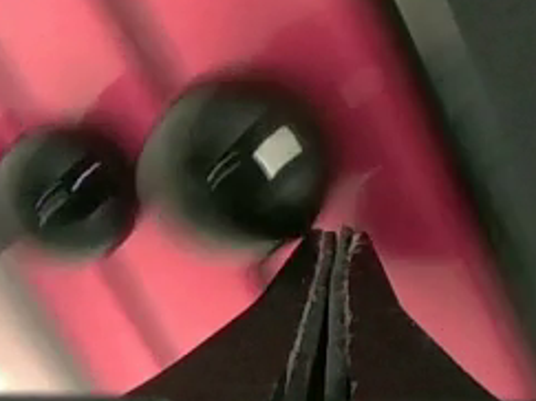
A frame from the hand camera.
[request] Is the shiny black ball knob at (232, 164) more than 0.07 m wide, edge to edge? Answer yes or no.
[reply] no
